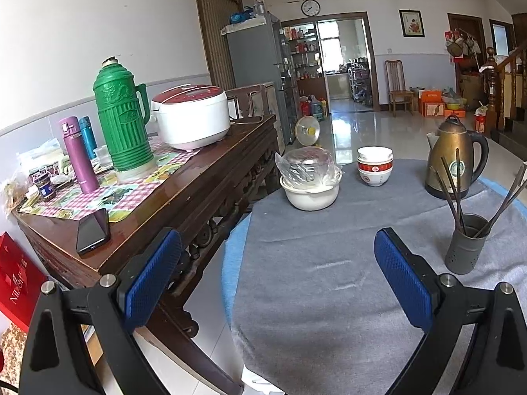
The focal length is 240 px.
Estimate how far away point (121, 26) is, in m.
1.26
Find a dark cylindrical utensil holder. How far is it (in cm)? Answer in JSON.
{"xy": [464, 251], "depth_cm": 31.9}
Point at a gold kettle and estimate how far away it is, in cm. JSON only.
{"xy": [451, 136], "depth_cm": 53.0}
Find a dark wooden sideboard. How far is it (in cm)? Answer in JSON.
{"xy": [220, 180], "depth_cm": 63.9}
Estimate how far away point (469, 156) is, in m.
0.52
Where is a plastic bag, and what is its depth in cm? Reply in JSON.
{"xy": [307, 167], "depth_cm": 63.0}
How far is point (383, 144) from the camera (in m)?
2.75
